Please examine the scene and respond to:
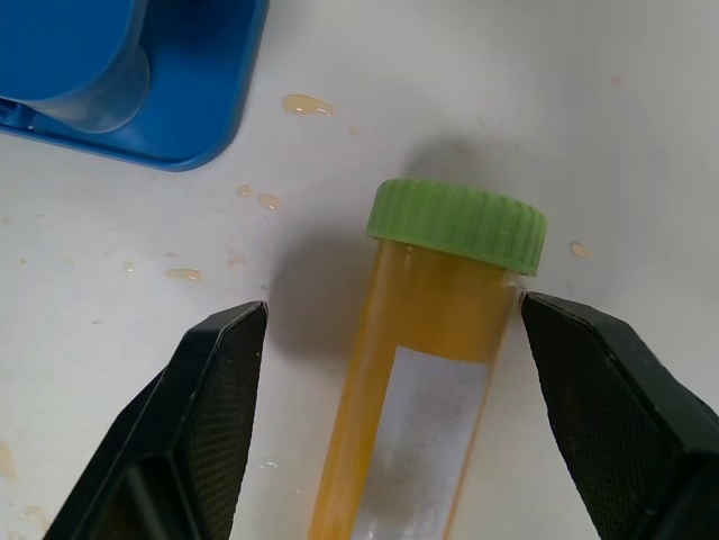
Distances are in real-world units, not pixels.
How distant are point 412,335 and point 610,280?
2.13 inches

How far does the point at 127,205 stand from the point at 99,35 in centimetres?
5.1

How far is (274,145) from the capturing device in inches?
4.38

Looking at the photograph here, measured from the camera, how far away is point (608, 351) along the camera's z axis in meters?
0.070

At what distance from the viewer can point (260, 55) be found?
0.361 feet

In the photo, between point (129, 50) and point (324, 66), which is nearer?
point (129, 50)

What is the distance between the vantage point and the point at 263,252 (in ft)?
0.367

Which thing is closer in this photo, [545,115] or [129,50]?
[129,50]

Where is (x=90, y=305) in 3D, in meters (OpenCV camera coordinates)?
(-0.070, 0.010, 0.115)

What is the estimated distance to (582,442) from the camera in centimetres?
7.7

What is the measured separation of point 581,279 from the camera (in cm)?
10.7

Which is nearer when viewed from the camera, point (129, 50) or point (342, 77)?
point (129, 50)

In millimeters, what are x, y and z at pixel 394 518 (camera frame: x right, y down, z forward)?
(8, 51, 90)

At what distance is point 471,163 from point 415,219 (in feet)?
0.107

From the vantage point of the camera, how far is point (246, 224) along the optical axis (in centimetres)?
11.2

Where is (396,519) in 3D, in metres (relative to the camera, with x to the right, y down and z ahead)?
(0.008, 0.051, 0.090)

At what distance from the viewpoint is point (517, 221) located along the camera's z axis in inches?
3.35

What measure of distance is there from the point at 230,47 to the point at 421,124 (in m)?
0.050

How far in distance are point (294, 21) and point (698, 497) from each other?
0.395 ft

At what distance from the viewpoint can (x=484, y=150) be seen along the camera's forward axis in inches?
4.29

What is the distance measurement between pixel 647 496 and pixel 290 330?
0.077 meters
